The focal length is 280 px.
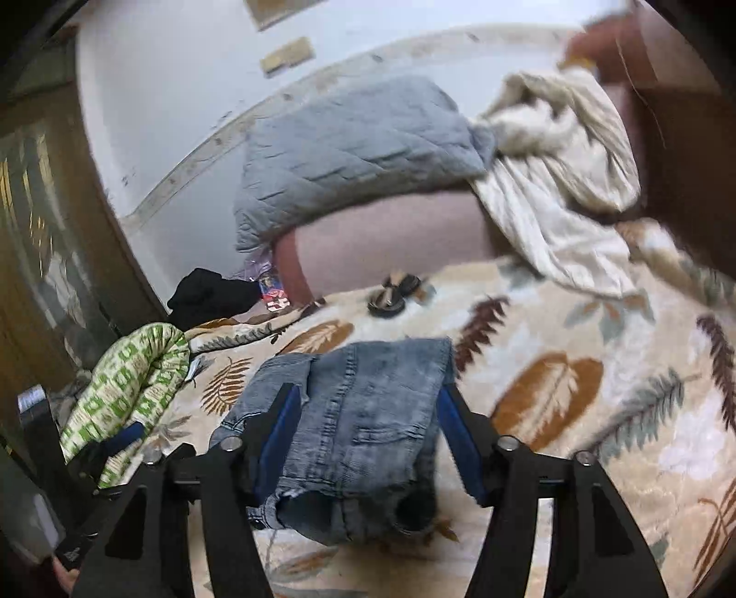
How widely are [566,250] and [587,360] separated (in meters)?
0.221

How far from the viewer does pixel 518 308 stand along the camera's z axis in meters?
0.364

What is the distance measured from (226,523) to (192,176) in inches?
45.30

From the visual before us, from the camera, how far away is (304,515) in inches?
7.34

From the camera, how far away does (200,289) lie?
2.408ft

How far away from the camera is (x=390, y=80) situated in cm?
51.5

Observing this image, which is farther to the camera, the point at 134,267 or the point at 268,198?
the point at 134,267

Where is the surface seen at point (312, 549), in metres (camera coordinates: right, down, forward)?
(-0.050, 0.213, 0.187)

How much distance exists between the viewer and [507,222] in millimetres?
436

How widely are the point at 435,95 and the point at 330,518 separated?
72.2cm

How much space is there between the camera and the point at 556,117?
370 millimetres

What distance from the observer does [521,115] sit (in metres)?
0.393

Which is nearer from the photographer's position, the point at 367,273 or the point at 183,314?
the point at 367,273

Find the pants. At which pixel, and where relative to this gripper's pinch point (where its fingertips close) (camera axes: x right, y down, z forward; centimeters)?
[364, 423], offset (-0.4, 6.1, 11.3)

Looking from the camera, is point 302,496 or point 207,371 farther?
point 207,371

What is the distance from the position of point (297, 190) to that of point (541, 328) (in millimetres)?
538

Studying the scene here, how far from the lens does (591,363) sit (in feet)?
0.786

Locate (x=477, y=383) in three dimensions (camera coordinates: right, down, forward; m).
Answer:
(0.126, 0.078, 0.299)
